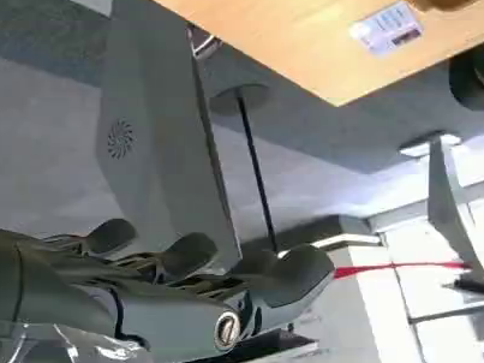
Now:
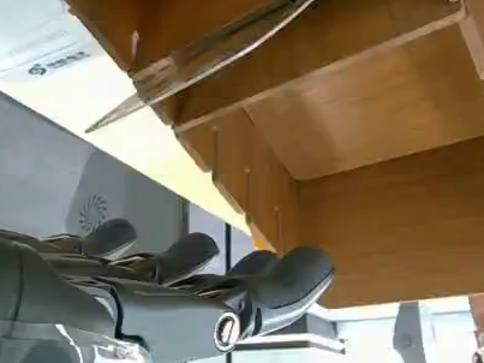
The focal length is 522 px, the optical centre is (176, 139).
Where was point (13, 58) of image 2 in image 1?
out of view
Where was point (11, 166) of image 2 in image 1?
[25, 126]
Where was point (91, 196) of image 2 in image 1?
[116, 122]
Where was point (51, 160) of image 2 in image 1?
[62, 111]
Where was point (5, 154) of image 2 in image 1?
[16, 114]
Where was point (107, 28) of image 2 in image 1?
out of view
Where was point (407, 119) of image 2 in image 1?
out of view
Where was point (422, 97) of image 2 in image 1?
out of view
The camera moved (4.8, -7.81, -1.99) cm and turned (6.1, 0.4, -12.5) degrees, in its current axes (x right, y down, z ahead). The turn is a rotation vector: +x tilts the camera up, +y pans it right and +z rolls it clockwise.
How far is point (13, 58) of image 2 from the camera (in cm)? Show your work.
In image 1: out of view, so can't triangulate
Depth: about 25.6 cm
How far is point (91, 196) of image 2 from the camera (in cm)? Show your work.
In image 1: (116, 122)
Lens distortion: small
Corrected for the turn = (116, 122) rotated by (-6.1, -0.4, 12.5) degrees = (111, 164)
Shift in y = 164 - 196 = -32 px
Pixels from centre = 164 - 139 = 25 px
Depth = (focal length * move down - pixels from centre * move ahead) / shift = (522 * (-7.81) - 25 * (-1.99)) / (-32) = (-4076.82 - (-49.75)) / (-32) = -4027.07 / (-32) = 125.8 cm
